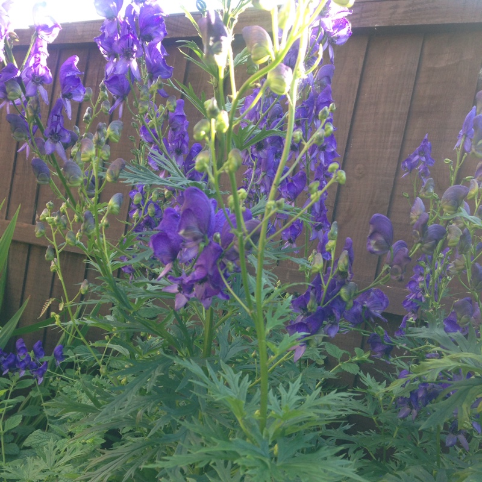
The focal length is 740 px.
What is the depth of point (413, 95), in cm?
62.5
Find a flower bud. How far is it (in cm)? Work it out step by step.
Position in the image: (258, 44)
Edges: (250, 26), (266, 61)
Size in the image = √((266 − 250)² + (61 − 26)²) = 38 px
True size ≈ 1.8 cm
Depth = focal length × true size ÷ size in the image = 740 × 1.8 ÷ 38 = 35.1 cm
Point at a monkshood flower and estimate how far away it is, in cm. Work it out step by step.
Position in the image: (70, 84)
Edges: (70, 56), (71, 118)
Size in the image = √((71 − 70)² + (118 − 56)²) = 62 px
True size ≈ 4.4 cm
Depth = focal length × true size ÷ size in the image = 740 × 4.4 ÷ 62 = 52.5 cm
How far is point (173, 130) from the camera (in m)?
0.56
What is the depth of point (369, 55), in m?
0.65
